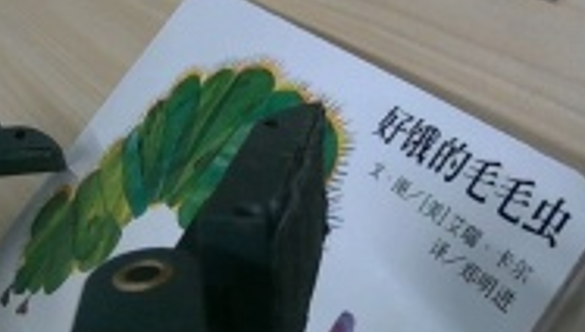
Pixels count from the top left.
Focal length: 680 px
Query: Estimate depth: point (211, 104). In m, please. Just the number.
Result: 0.226
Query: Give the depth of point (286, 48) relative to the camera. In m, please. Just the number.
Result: 0.216
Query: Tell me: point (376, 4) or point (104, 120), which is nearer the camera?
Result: point (376, 4)
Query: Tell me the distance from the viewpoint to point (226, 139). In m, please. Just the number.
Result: 0.216
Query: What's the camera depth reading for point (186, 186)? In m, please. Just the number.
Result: 0.218
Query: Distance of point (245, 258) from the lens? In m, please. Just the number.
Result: 0.075
